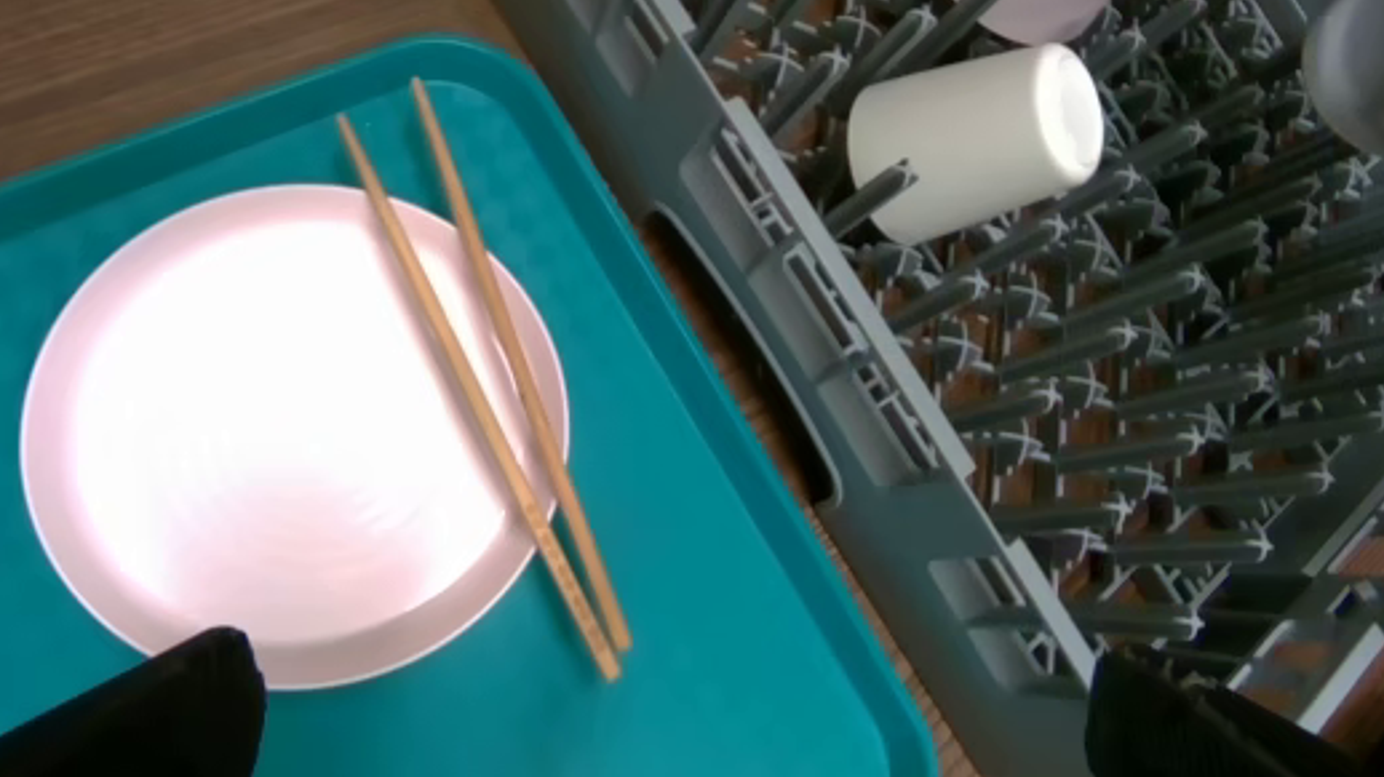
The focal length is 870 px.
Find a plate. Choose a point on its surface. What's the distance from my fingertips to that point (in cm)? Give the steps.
Where the fingertips would meet: at (669, 677), depth: about 9.5 cm
Plate: at (249, 449), depth: about 32.1 cm
Forward = object depth - fingertip depth = 32.1 - 9.5 = 22.6 cm
Right of the fingertips: about -15.8 cm
Down from the fingertips: about -0.4 cm
Total distance = sqrt(forward^2 + right^2 + down^2) = sqrt(22.6^2 + (-15.8)^2 + (-0.4)^2) = 27.6 cm
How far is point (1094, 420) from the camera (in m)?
0.446
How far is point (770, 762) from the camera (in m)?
0.363
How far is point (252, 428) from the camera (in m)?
0.323
